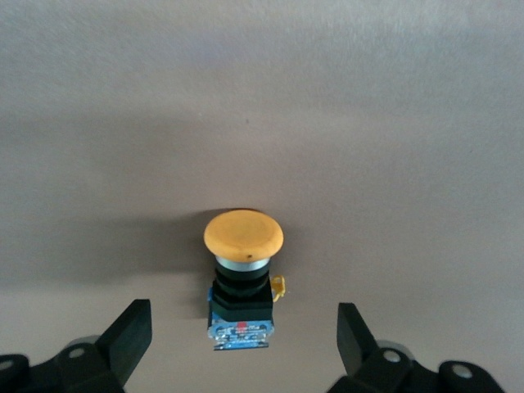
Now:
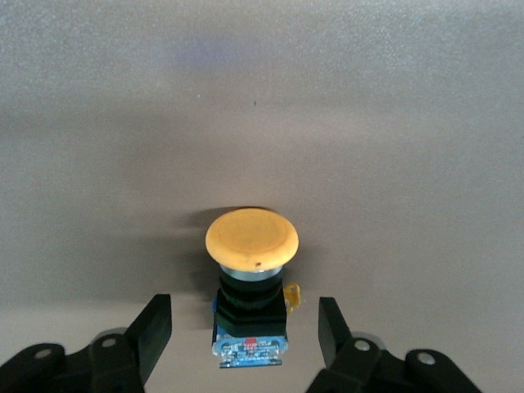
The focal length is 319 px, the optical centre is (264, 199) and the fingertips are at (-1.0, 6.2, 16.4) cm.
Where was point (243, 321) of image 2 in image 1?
[235, 307]
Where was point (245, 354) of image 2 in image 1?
[236, 337]
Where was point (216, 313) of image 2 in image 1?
[211, 300]
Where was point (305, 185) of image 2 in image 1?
[291, 189]
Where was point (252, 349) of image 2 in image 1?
[243, 332]
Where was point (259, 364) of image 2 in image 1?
[249, 347]
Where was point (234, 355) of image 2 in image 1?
[227, 338]
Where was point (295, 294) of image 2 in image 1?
[281, 284]
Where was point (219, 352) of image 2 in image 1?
[213, 335]
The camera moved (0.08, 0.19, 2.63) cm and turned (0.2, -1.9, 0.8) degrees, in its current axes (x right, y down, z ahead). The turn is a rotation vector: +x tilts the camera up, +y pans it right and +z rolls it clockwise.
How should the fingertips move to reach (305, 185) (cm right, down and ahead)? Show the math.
Same point in image 1: (291, 189)
Lens distortion: small
With the camera's turn undone = (291, 189) rotated by (-0.2, 1.9, -0.8) degrees = (302, 190)
Parallax in y = 190 - 185 = 5 px, too small to triangulate
Depth by eye ≈ 14.7 cm
Right of the camera = (x - centre x) * depth / focal length = (305 - 264) * 14.7 / 319 = 1.9 cm
Down from the camera = (y - centre y) * depth / focal length = (185 - 199) * 14.7 / 319 = -0.6 cm
From the fingertips = (right, down, depth) - fingertips = (1.9, -0.6, 14.7) - (-1.0, 6.2, 16.4) = (2.9, -6.8, -1.7) cm
Between the fingers? no
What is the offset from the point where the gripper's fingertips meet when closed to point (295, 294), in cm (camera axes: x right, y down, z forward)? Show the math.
Same point in image 1: (281, 284)
Lens distortion: small
With the camera's turn undone = (281, 284) rotated by (-0.2, 1.9, -0.8) degrees = (293, 285)
Parallax in y = 285 - 294 = -9 px, too small to triangulate
Depth by eye ≈ 15.8 cm
Right of the camera = (x - centre x) * depth / focal length = (295 - 264) * 15.8 / 319 = 1.5 cm
Down from the camera = (y - centre y) * depth / focal length = (294 - 199) * 15.8 / 319 = 4.7 cm
From the fingertips = (right, down, depth) - fingertips = (1.5, 4.7, 15.8) - (-1.0, 6.2, 16.4) = (2.5, -1.5, -0.6) cm
Between the fingers? maybe
